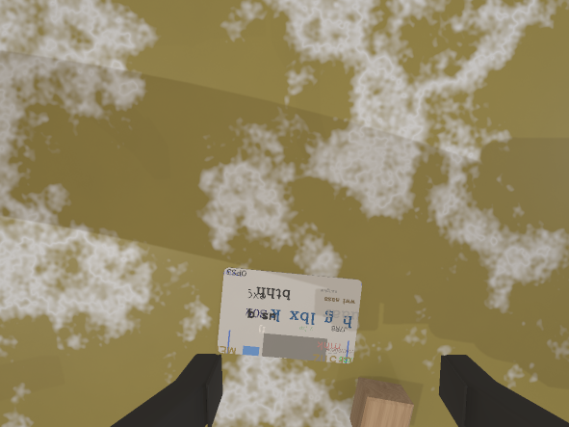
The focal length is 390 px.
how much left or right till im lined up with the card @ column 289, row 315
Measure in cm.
left by 1.8
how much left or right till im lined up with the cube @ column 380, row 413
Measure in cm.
right by 3.5
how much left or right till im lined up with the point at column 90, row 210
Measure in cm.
left by 13.7
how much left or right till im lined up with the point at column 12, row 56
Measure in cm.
left by 17.9
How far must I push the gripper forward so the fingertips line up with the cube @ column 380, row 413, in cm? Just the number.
7.0
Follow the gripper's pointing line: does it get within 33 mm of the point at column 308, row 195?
nope
